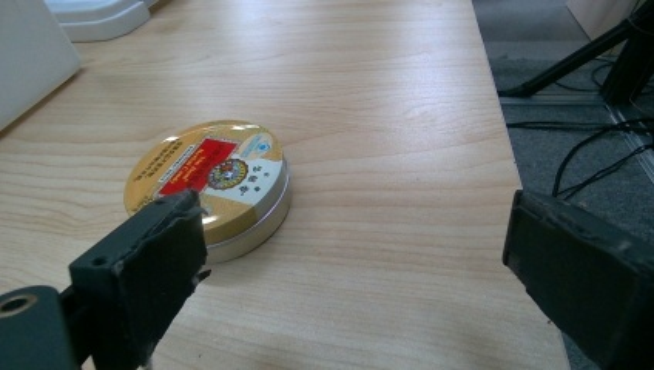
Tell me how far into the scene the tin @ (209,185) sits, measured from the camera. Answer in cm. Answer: Roughly 13.8 centimeters.
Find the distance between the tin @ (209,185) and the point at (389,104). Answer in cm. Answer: Roughly 11.8 centimeters.
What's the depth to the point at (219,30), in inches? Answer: Roughly 12.4 inches.
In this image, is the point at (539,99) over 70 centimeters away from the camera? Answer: Yes.
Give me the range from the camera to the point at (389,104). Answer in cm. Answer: Roughly 20.2 centimeters.
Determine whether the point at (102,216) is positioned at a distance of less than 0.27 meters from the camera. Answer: Yes.
